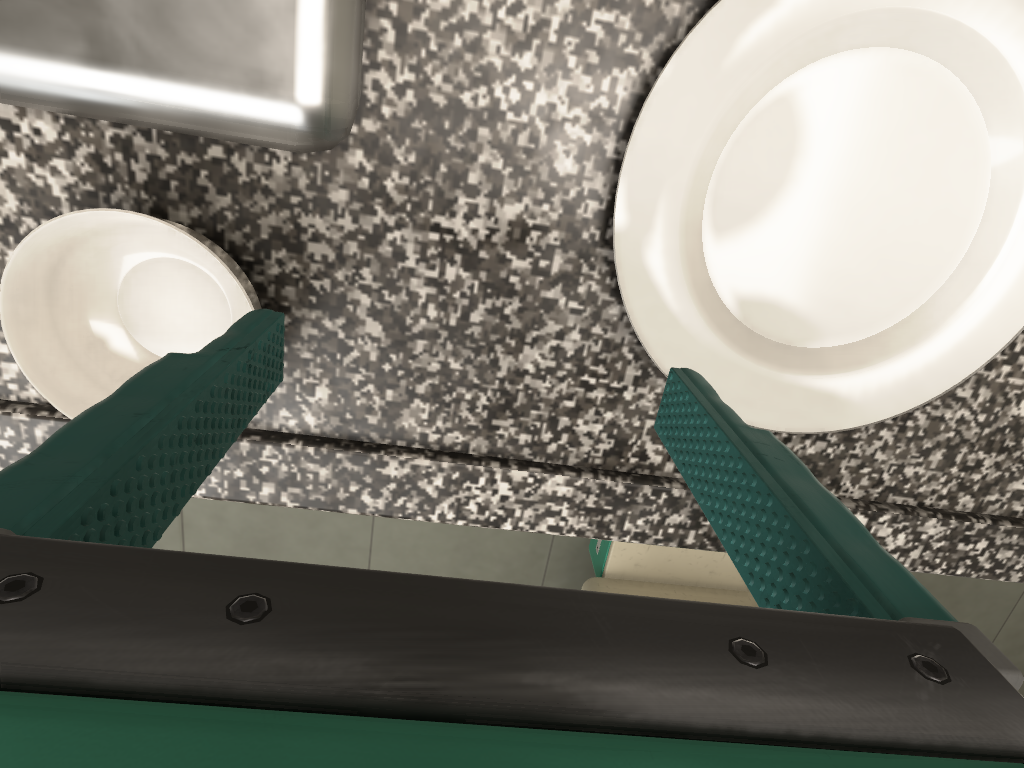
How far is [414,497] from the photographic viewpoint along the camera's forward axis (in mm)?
385

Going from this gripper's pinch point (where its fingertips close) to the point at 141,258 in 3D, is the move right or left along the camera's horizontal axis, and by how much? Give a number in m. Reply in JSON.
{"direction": "left", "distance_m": 0.184}

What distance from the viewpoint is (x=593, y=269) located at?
0.344m

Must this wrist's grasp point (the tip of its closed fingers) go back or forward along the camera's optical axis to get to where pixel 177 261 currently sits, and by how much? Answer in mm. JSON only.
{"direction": "forward", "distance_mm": 115}

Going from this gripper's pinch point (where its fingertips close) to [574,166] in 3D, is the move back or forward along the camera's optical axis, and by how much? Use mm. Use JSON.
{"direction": "forward", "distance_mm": 113}

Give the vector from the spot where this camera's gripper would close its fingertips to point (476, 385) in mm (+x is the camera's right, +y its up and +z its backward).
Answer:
(-10, -5, -160)

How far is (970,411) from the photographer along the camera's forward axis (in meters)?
0.393

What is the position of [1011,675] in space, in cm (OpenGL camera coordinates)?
(7.6, -4.4, -9.2)

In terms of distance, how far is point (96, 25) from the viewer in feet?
0.881

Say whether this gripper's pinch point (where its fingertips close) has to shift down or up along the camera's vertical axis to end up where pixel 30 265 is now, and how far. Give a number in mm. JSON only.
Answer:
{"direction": "up", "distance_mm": 52}

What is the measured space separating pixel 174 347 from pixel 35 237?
0.085 metres

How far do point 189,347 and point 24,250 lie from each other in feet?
0.283

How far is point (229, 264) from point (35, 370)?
114 millimetres

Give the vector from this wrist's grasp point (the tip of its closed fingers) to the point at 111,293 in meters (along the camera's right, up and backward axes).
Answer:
(-0.203, 0.045, -0.119)

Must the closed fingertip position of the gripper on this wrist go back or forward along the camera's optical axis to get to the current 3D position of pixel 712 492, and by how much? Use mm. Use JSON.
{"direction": "back", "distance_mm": 42}

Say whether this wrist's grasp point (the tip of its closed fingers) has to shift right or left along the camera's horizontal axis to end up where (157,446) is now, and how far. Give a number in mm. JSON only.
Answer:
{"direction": "left", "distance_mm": 58}

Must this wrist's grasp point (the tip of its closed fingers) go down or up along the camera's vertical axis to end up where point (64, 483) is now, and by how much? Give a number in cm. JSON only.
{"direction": "down", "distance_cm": 2.0}

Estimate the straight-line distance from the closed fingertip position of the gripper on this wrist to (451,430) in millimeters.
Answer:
176

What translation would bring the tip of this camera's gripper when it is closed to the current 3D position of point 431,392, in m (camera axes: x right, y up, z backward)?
(-0.037, -0.009, -0.160)

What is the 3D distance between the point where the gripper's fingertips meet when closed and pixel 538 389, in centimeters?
16.6
